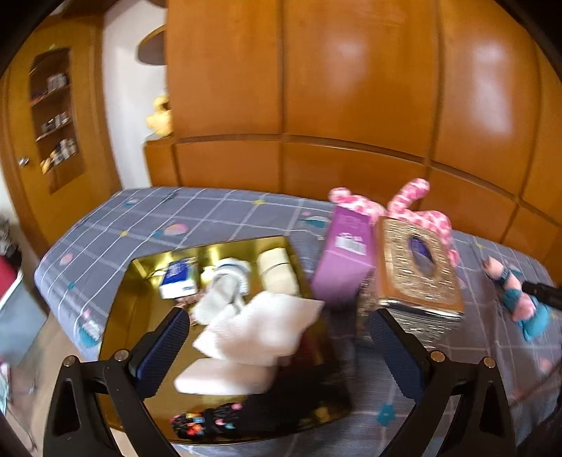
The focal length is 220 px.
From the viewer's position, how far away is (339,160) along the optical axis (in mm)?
510

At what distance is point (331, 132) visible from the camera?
0.47 meters

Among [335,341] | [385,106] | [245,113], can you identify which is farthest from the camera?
[245,113]

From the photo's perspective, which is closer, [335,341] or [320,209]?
[335,341]

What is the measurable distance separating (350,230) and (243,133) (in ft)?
1.44

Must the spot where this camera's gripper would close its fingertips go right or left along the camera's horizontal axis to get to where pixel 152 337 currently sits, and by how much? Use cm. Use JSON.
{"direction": "left", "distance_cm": 5.4}

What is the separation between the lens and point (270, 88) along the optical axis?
0.44 meters

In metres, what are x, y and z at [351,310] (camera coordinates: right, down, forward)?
(0.106, 0.096, 0.293)

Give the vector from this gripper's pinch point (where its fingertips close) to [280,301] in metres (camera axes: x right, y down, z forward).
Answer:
(0.002, 0.034, 0.128)

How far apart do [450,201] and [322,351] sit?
1.815 feet

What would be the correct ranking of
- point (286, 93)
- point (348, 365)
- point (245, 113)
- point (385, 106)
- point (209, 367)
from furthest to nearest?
point (245, 113)
point (286, 93)
point (385, 106)
point (348, 365)
point (209, 367)

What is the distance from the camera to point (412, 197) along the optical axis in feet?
1.11

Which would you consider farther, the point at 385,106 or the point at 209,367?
the point at 385,106

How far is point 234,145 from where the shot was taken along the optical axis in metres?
0.57

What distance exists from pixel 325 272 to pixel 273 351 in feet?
0.38

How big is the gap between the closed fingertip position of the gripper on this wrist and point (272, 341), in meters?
0.10

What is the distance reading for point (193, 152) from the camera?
0.62m

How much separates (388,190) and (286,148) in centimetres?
29.5

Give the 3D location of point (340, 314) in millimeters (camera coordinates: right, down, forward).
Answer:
(89, 99, 292)

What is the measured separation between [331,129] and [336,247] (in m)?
0.37

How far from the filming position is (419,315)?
0.18m

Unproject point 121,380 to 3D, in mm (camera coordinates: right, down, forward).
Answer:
(-53, 46, 47)

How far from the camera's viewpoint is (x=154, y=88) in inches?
37.69

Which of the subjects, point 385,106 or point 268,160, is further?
point 268,160

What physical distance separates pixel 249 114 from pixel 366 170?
34.4 centimetres

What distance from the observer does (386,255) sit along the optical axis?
230 mm

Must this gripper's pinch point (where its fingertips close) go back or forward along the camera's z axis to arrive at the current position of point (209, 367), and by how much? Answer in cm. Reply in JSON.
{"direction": "forward", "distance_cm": 6.0}
